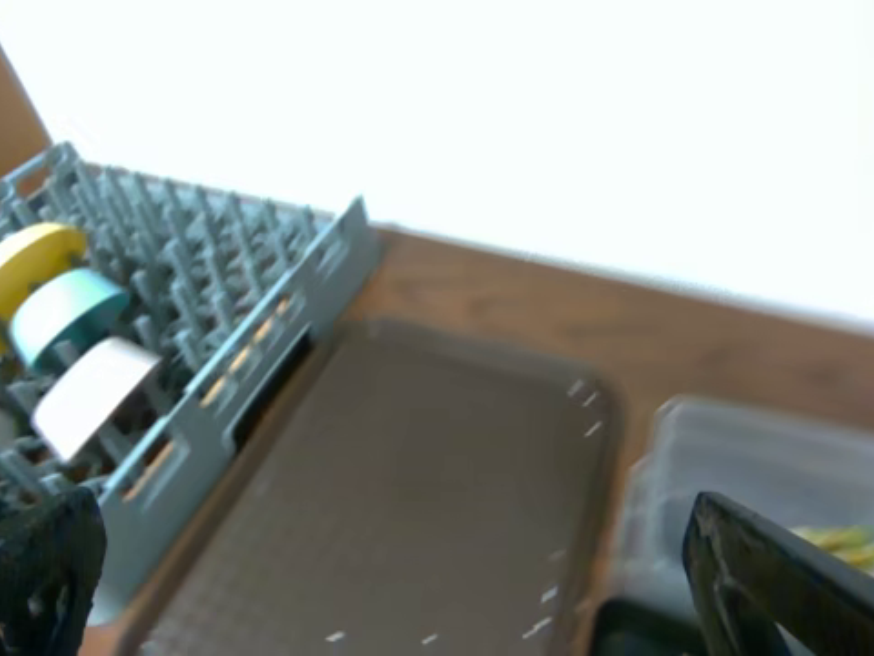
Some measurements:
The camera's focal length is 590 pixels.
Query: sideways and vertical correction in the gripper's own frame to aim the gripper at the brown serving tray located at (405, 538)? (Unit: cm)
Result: 1.3 cm to the right; 28.5 cm down
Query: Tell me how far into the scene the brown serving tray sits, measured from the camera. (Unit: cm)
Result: 47.9 cm
